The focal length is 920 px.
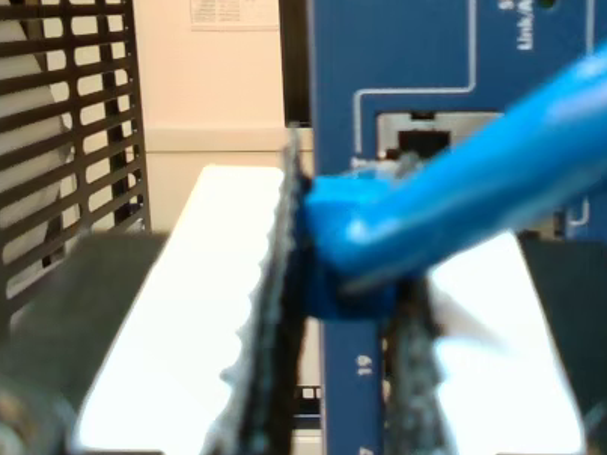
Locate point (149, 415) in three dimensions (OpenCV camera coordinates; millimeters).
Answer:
(-11, 14, 70)

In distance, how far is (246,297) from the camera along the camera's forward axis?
0.08 meters

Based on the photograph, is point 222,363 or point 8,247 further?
point 8,247

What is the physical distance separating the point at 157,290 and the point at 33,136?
0.35 meters

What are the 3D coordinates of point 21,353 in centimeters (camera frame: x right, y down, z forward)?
(-2.3, 1.0, 7.8)

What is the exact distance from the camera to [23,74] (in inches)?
15.96

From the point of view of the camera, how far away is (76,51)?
46.3 cm

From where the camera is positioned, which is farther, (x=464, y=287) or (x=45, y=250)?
(x=45, y=250)

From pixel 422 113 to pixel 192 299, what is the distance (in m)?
0.06

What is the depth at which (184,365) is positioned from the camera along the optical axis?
0.07 metres

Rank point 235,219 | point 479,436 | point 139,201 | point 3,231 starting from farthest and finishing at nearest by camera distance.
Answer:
point 139,201 > point 3,231 > point 235,219 > point 479,436

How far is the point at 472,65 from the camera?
130 mm

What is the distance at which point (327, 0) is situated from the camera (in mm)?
131

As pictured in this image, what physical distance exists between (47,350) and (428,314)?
3.3cm

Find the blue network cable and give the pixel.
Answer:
[586,130]

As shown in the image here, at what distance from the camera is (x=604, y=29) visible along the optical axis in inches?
5.01

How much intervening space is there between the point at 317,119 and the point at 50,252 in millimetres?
324

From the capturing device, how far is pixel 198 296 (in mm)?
85
